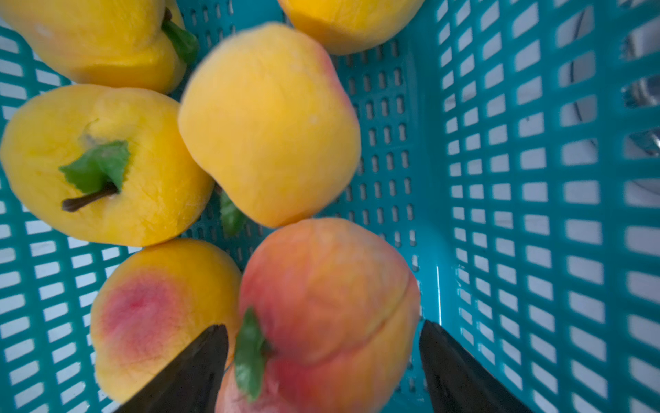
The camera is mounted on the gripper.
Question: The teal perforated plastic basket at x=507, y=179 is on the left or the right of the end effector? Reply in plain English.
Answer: I'd say right.

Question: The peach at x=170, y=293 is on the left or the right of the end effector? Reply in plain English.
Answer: I'd say left.

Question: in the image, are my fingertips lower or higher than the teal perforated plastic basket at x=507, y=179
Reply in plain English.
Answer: The fingertips are lower in the image.

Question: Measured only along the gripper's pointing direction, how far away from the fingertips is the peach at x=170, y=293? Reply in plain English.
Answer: Estimated 17 mm.

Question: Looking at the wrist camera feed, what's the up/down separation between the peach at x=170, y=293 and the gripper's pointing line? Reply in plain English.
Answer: It's 5 mm up.

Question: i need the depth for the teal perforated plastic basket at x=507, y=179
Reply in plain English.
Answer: Roughly 95 mm.

